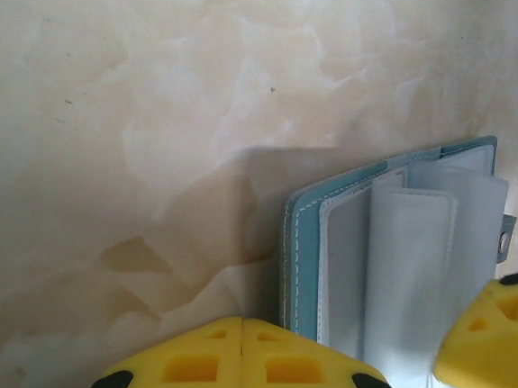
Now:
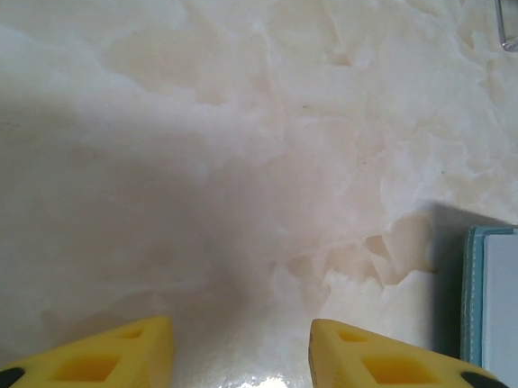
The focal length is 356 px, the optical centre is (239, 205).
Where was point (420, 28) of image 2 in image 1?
out of view
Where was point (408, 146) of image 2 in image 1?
[189, 48]
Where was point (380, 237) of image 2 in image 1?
[138, 239]
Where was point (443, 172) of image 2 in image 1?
[274, 89]
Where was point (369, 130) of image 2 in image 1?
[71, 21]
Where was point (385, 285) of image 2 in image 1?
[162, 314]
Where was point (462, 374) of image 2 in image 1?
on the gripper
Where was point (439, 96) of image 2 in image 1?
out of view
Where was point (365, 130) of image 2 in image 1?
[57, 24]
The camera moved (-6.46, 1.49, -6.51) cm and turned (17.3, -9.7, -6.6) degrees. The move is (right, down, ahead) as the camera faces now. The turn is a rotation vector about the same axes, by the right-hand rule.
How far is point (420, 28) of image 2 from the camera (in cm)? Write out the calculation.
In image 1: out of view, so can't triangulate
Estimated depth ≈ 15.2 cm
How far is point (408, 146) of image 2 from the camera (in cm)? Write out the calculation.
In image 1: (189, 48)
Lens distortion: small
Corrected for the turn = (189, 48) rotated by (-17.3, 9.7, 6.6) degrees = (262, 164)
Shift in x = 262 − 408 = -146 px
Pixels from centre = 262 − 239 = 23 px
Depth = (focal length × move right − pixels from centre × move ahead) ÷ shift = (356 × (-6.46) − 23 × (-6.51)) ÷ (-146) = (-2299.76 − (-149.73)) ÷ (-146) = -2150.03 ÷ (-146) = 14.7 cm
